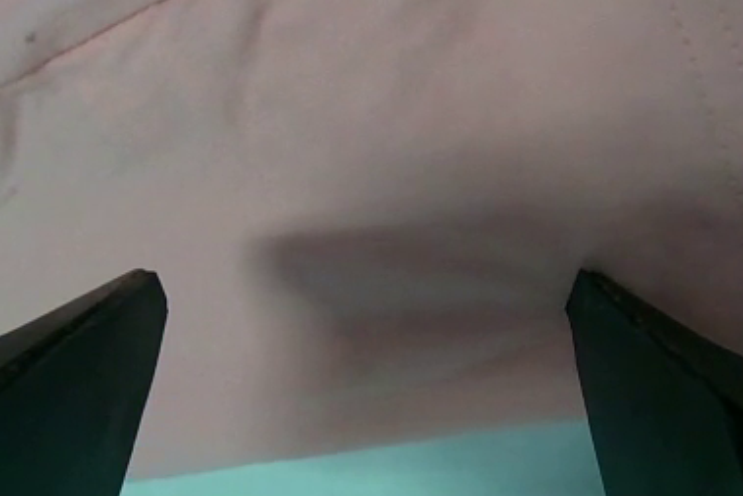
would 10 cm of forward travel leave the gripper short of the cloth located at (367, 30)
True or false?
False.

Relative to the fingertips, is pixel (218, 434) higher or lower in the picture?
Lower.

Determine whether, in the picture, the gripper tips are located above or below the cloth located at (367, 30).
Below.

